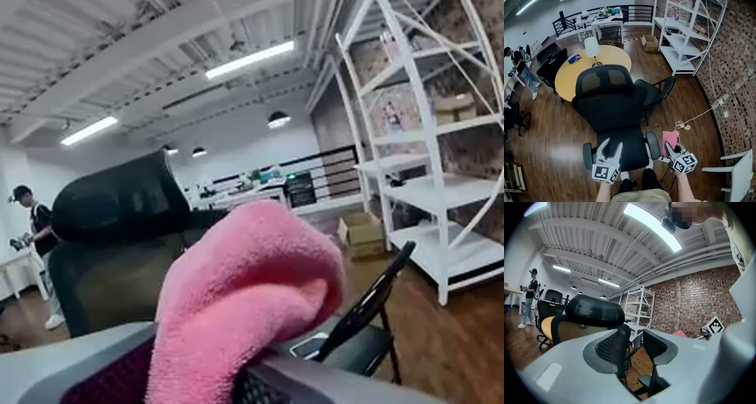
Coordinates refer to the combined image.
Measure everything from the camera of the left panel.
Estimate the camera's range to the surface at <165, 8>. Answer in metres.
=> Approximately 2.174 m
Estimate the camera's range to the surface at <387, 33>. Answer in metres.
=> Approximately 1.482 m
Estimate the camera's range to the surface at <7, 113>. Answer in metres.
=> Approximately 2.514 m
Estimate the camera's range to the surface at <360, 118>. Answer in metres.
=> Approximately 3.949 m
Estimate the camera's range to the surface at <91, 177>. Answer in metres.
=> Approximately 0.492 m
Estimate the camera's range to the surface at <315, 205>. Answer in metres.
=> Approximately 4.444 m
